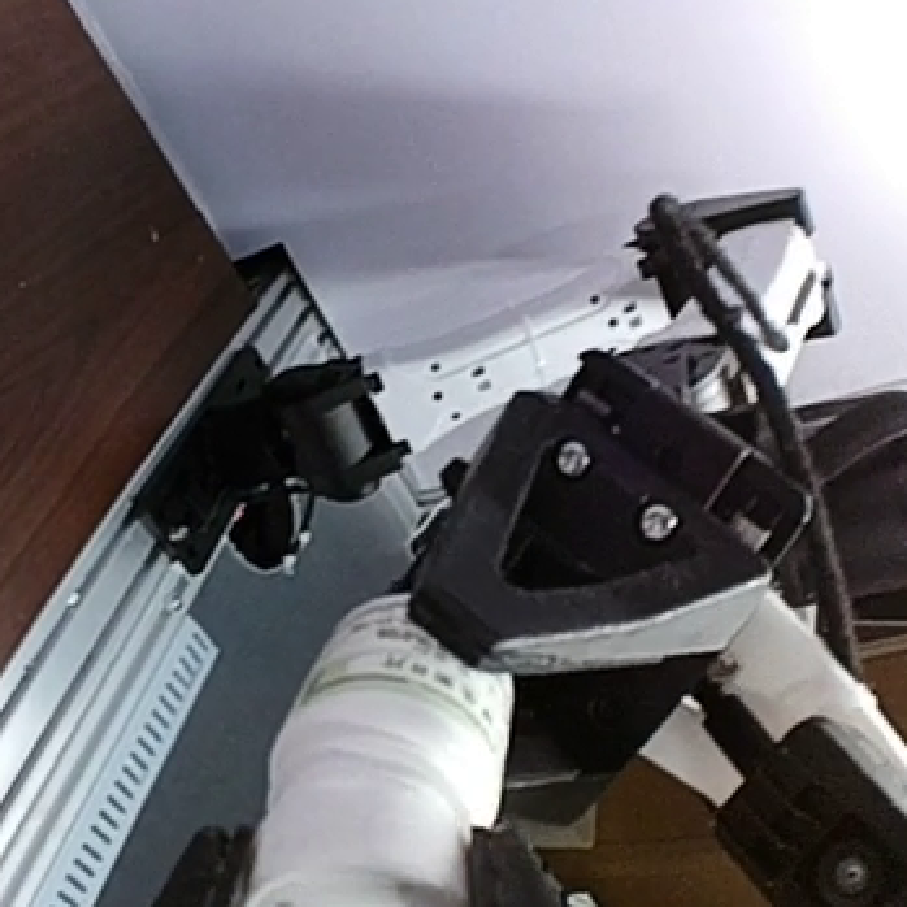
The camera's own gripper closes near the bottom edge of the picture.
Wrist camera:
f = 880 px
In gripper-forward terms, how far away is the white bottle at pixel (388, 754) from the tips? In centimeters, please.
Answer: 0.7
